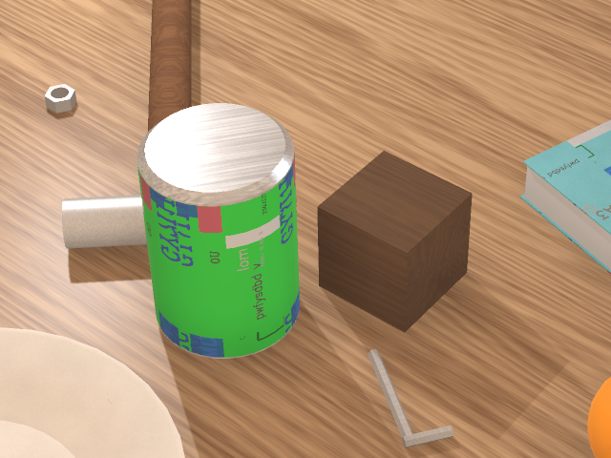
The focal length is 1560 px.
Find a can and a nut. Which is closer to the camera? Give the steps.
Can: at (221, 228), depth ≈ 71.4 cm
Nut: at (60, 98), depth ≈ 92.6 cm
Comparison: 71.4 < 92.6
Closer: can
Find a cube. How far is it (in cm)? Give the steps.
Position in the image: (393, 239)
Opposite edges: (355, 305), (428, 172)
Size in the image = sqrt((428 - 355)^2 + (305 - 172)^2) = 152 px
True size ≈ 7.8 cm
Distance = focal length * true size / size in the image = 1560 * 7.8 / 152 = 80.1 cm
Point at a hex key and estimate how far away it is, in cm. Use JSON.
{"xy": [399, 410], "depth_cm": 74.4}
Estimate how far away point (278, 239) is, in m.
0.74
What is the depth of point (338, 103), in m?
0.93
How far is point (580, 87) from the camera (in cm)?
93.7
